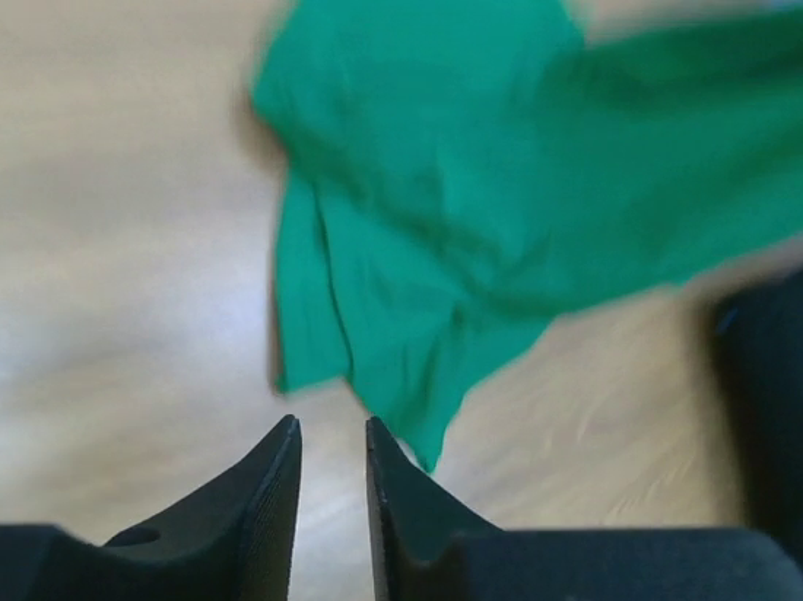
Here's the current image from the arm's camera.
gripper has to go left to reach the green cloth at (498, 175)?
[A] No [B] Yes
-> A
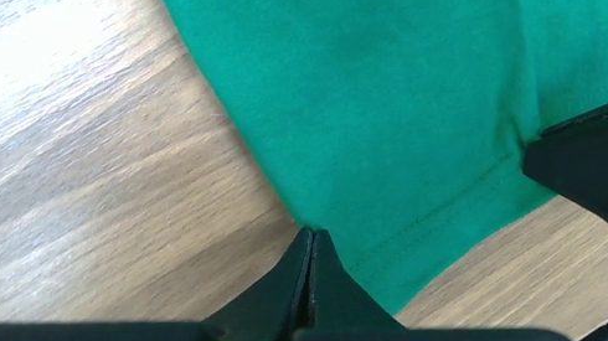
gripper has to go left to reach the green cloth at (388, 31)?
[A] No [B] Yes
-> A
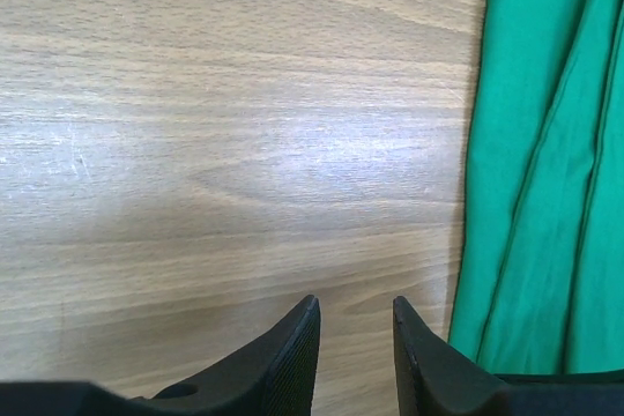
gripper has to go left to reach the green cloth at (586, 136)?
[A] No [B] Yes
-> A
